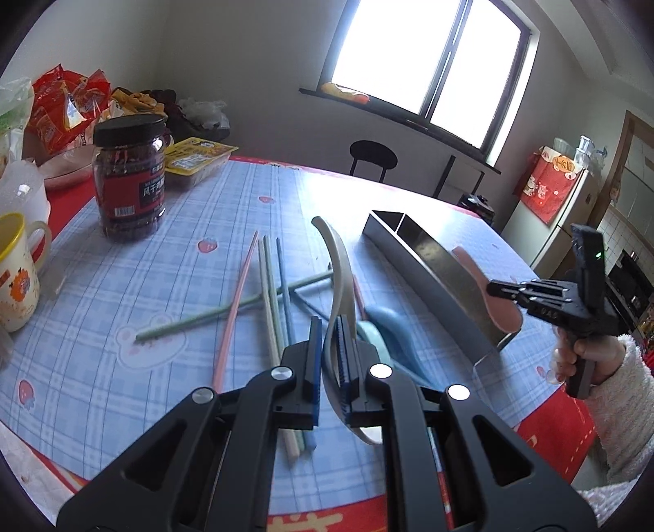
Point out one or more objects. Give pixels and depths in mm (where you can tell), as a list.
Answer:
- cream spoon (337,262)
- mint spoon (370,332): 222 mm
- blue spoon (387,322): 233 mm
- yellow-rimmed mug (16,278)
- black lid (129,130): 168 mm
- black stool (372,156): 1154 mm

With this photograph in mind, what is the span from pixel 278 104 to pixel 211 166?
2.921ft

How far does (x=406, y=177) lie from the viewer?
146.1cm

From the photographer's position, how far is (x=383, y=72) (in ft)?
3.696

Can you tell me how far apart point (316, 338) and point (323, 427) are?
4.18 inches

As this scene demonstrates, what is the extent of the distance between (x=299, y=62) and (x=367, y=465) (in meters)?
1.381

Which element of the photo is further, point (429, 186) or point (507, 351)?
point (429, 186)

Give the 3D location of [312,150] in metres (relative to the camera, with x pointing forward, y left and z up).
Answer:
(1.234, 0.075, 0.591)

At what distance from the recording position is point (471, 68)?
1121 mm

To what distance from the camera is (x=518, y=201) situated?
1.685 metres

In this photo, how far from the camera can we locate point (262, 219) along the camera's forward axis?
1.158 ft

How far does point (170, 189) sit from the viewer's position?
0.345 metres

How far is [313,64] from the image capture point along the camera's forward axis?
37.46 inches

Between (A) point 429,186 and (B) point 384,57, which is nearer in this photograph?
(B) point 384,57

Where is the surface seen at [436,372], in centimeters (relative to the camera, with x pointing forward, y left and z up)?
(22.4, -11.2, -11.3)

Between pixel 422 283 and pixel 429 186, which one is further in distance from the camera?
pixel 429 186

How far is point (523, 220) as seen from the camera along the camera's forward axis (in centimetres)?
153.0

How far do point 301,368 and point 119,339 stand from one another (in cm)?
17.9
